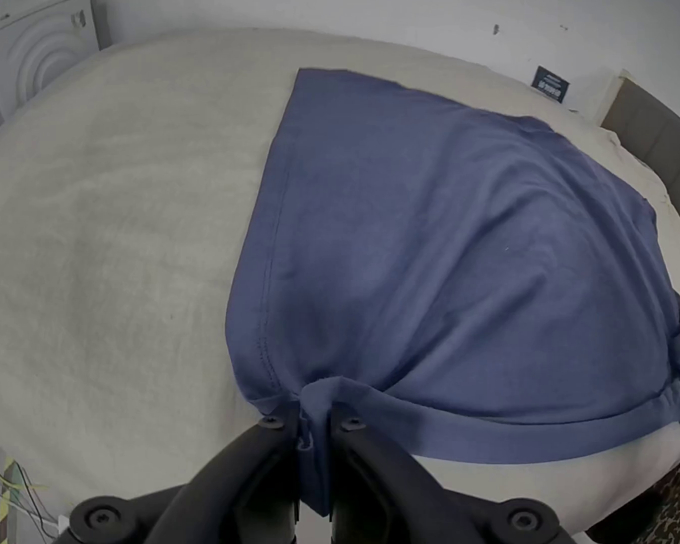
Looking at this photo, what's the depth of point 503,258?
About 0.197m
Please tell me the depth of point 382,61 as seen from the camera.
About 0.488m
what is distance of point 479,116 to the camera
About 0.367m
How far back from the lens is point 332,234?
About 0.183m
Point 552,311 to point 479,116, how far?
About 0.331m
How far away does point 396,418 sit from the point where this was shot?
About 0.123m
